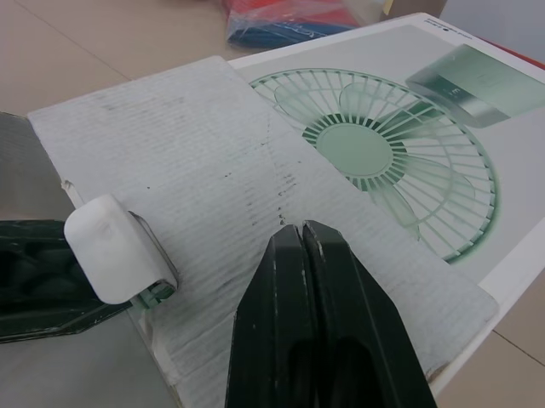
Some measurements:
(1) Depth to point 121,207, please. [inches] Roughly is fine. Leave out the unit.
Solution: 4
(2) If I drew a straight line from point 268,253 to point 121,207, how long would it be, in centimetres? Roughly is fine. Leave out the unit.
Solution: 4
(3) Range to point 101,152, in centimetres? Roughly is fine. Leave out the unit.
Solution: 12
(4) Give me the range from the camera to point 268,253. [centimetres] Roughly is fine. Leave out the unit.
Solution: 9
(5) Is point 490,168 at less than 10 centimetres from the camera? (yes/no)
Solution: No
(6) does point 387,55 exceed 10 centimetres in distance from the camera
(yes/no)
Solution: Yes
